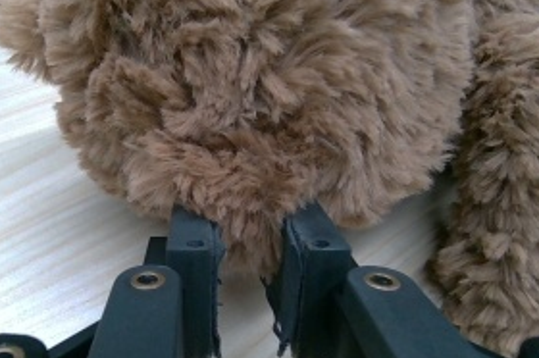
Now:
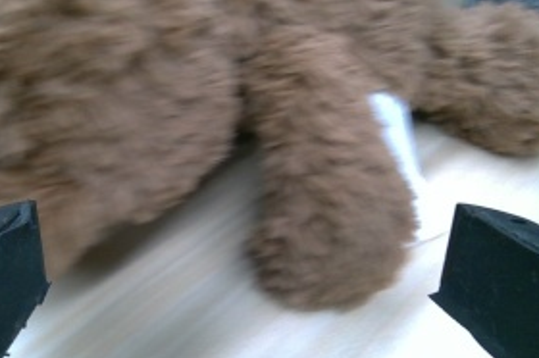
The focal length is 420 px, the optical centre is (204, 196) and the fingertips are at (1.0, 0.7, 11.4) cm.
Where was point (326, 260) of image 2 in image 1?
out of view
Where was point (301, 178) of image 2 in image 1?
out of view
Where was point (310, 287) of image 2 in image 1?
[535, 329]
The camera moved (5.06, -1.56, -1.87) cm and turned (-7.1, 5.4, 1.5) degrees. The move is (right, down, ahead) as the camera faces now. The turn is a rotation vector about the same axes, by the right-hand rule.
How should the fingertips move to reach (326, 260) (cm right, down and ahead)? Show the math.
In image 1: out of view, so can't triangulate
Estimated depth ≈ 15.7 cm
Right of the camera = (x − centre x) × depth / focal length = (326 − 204) × 15.7 / 420 = 4.6 cm
Down from the camera = (y − centre y) × depth / focal length = (260 − 196) × 15.7 / 420 = 2.4 cm
Offset = (right, down, depth) − fingertips = (4.6, 2.4, 15.7) − (1.0, 0.7, 11.4) = (3.6, 1.7, 4.3) cm
Is that point where the fingertips would close? no
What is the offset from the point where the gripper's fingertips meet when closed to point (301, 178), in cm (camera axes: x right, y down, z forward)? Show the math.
In image 1: out of view, so can't triangulate
Estimated depth ≈ 15.0 cm
Right of the camera = (x − centre x) × depth / focal length = (301 − 204) × 15.0 / 420 = 3.5 cm
Down from the camera = (y − centre y) × depth / focal length = (178 − 196) × 15.0 / 420 = -0.6 cm
Offset = (right, down, depth) − fingertips = (3.5, -0.6, 15.0) − (1.0, 0.7, 11.4) = (2.5, -1.3, 3.6) cm
Is that point where the fingertips would close? no
